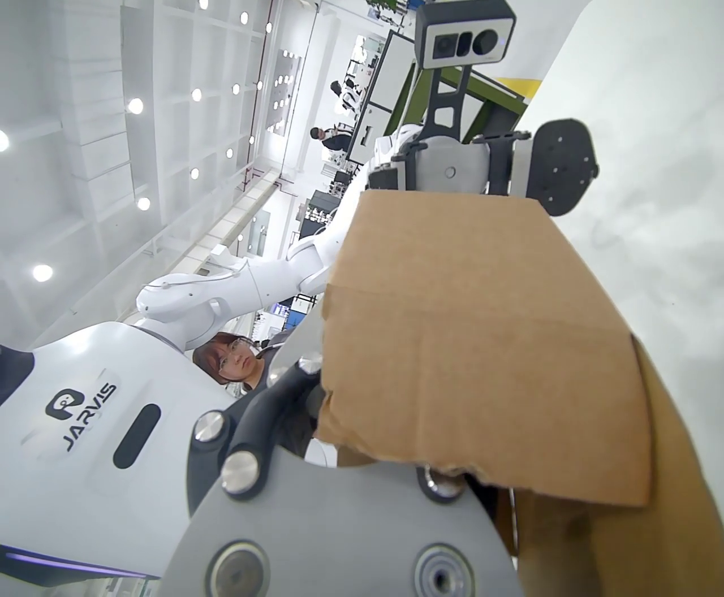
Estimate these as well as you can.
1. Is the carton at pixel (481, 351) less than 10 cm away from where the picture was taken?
yes
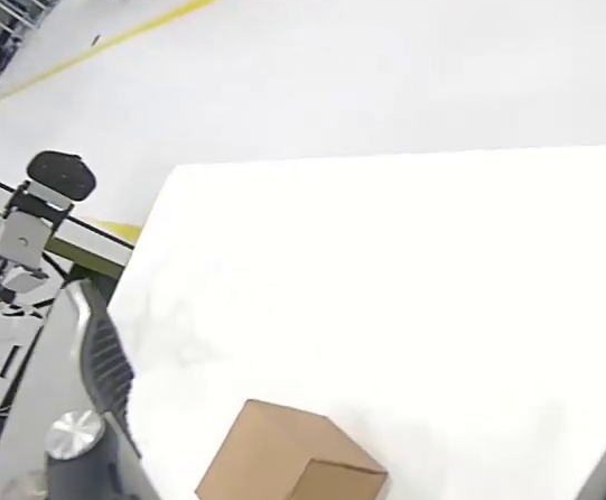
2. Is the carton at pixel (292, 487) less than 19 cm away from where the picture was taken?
no
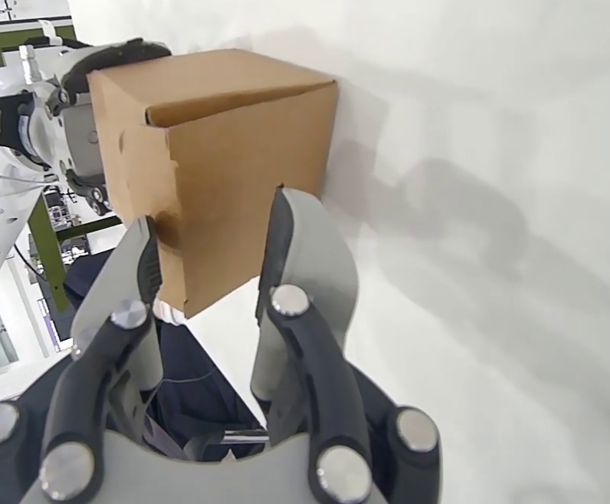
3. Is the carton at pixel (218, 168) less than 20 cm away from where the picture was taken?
yes
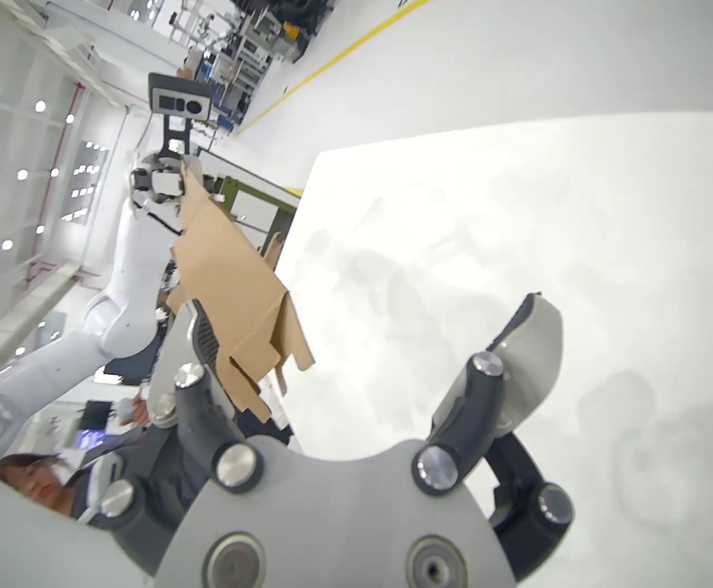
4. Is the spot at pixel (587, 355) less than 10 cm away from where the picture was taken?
no
